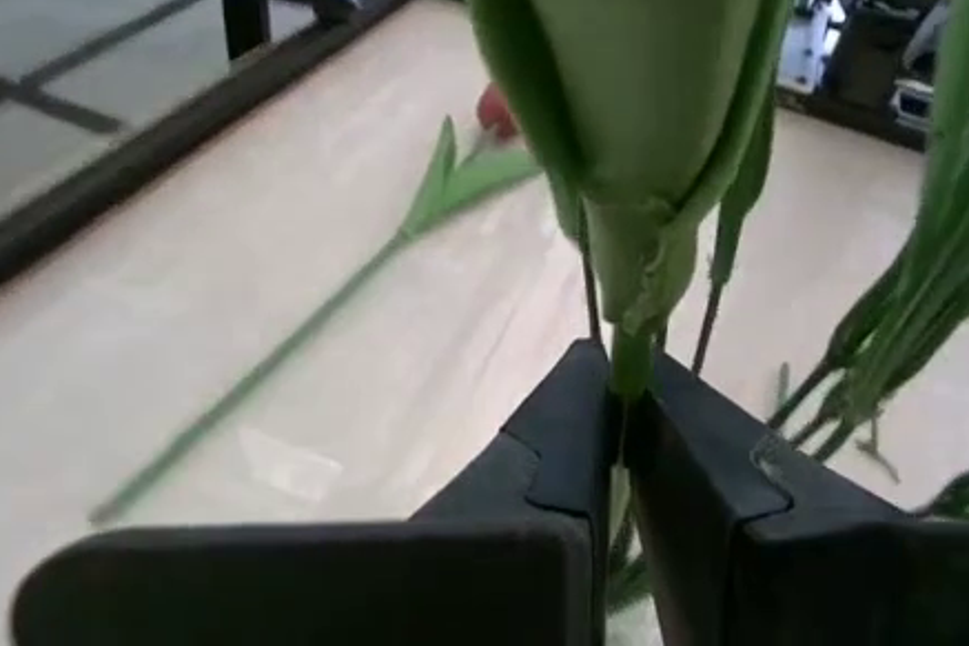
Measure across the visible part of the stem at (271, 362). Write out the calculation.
Physical size ≈ 18.8 cm
Opposite edges: (94, 525), (408, 237)
Size in pixels = √((408 − 94)² + (525 − 237)²) = 426 px
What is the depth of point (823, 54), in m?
0.581
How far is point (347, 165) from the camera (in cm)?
42.4
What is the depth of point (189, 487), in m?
0.270
